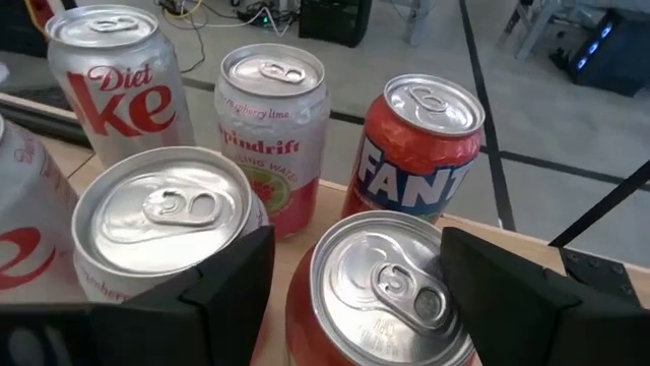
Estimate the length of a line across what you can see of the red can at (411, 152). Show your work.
True size ≈ 5.9 cm
Edges: (362, 140), (469, 166)
Size in pixels = sqrt((469 - 362)^2 + (166 - 140)^2) = 110 px
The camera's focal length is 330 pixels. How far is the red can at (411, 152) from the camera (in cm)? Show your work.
Distance from the camera = focal length * true size / size in pixels = 330 * 5.9 / 110 = 17.7 cm
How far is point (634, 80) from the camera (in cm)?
227.7
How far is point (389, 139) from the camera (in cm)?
16.9
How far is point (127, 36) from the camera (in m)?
0.181
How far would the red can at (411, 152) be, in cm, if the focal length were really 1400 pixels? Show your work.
Distance from the camera = focal length * true size / size in pixels = 1400 * 5.9 / 110 = 75.1 cm
